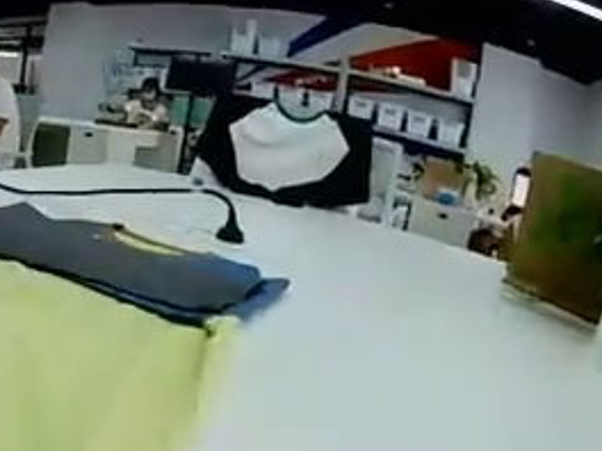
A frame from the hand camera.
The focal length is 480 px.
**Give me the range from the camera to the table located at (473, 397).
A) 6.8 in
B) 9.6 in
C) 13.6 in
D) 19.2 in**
C)

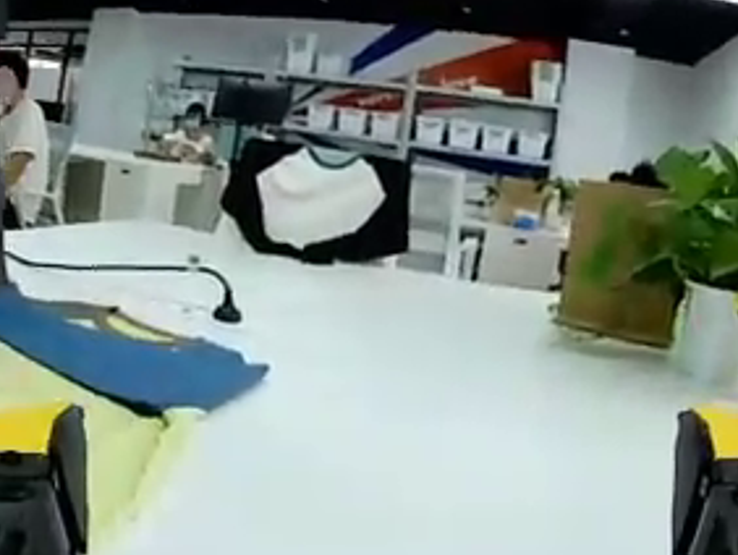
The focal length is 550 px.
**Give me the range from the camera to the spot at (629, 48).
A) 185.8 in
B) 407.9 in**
A)

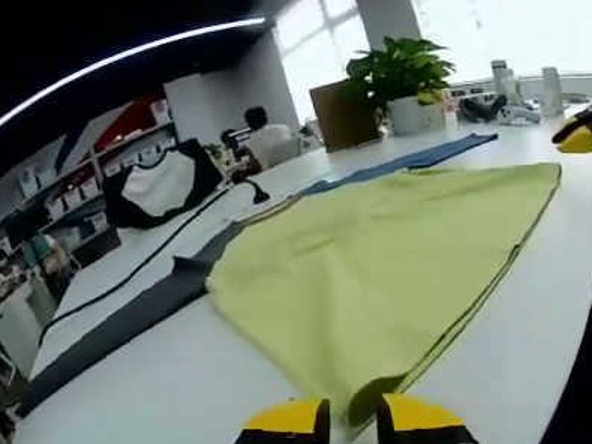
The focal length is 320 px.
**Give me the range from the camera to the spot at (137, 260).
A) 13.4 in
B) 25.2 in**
B)

